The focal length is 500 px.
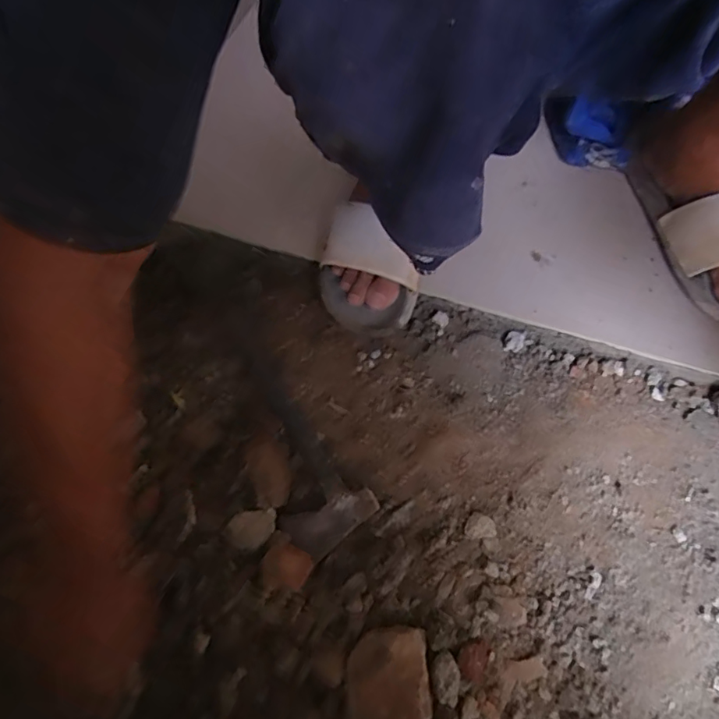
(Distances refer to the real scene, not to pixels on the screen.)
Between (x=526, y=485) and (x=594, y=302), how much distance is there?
0.712 feet

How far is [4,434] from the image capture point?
550 mm

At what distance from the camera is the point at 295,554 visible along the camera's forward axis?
1.508ft

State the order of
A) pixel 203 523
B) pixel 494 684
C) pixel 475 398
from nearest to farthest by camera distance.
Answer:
pixel 494 684, pixel 203 523, pixel 475 398

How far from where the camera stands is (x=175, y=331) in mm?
563

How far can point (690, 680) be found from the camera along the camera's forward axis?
16.86 inches

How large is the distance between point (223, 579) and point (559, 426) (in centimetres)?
36.6

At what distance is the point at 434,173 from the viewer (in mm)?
238

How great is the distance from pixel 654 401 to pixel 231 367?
1.520 ft

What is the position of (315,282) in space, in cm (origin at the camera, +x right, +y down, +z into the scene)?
(-5.3, -9.2, 59.3)

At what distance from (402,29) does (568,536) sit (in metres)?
0.447

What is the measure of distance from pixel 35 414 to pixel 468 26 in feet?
1.899

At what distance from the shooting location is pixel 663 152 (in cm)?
56.5

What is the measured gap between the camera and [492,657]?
1.424 ft

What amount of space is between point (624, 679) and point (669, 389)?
285mm

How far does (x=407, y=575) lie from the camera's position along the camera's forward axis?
470 mm

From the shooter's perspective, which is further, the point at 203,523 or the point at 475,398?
the point at 475,398

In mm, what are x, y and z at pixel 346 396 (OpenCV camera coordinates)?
(-14, 41, 547)

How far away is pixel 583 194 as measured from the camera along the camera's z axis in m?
0.605

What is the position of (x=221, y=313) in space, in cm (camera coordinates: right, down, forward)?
(-16.3, -5.5, 58.2)

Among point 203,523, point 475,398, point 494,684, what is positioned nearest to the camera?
point 494,684

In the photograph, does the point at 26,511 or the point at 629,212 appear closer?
the point at 26,511
